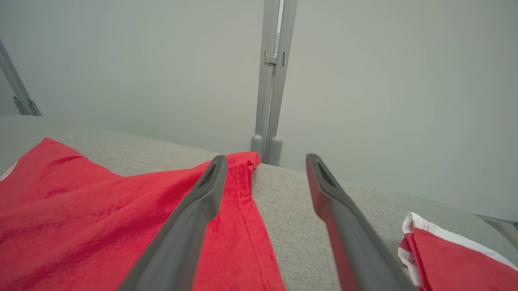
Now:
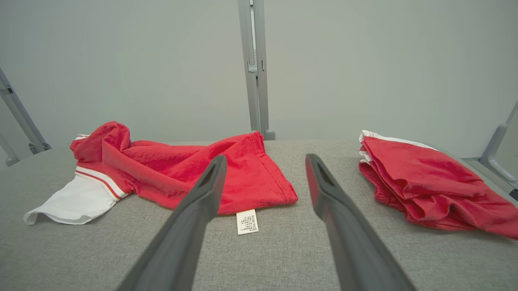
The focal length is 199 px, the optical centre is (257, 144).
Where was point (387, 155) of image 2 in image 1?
[449, 277]
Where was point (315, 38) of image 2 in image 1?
[363, 34]
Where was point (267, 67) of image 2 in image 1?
[288, 62]
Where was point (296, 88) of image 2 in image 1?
[321, 96]
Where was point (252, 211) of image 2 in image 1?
out of view
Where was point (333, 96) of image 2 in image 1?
[367, 117]
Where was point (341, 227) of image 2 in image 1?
on the gripper
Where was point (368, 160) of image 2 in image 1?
[414, 279]
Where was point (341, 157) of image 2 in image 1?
hidden
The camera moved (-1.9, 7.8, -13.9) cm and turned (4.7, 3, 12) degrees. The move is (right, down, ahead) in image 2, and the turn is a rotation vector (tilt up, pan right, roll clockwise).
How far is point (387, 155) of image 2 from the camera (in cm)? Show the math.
Match in image 1: (449, 277)
Lens distortion: too large to triangulate
Depth by eye ≈ 30.4 cm
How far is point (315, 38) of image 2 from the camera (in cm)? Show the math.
Match in image 1: (363, 34)
Lens distortion: small
Corrected for the turn = (363, 34) rotated by (-4.7, -3, -12) degrees = (324, 40)
Shift in x = 324 - 315 = 9 px, too small to triangulate
Depth by eye ≈ 57.8 cm
